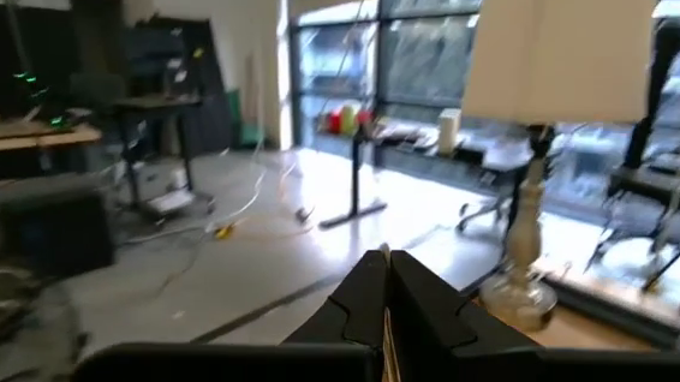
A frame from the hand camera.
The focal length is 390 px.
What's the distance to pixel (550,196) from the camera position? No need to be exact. 342 centimeters.
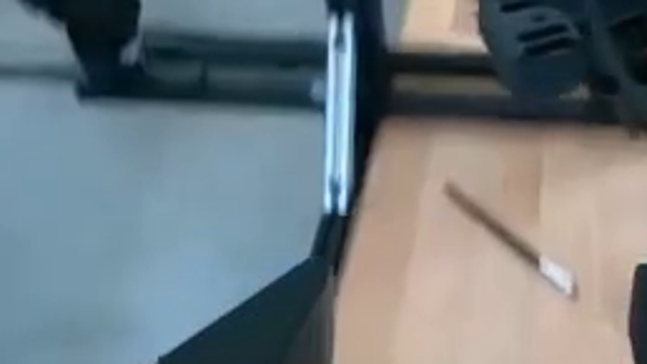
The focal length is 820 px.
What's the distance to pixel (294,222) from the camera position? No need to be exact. 175 centimeters.
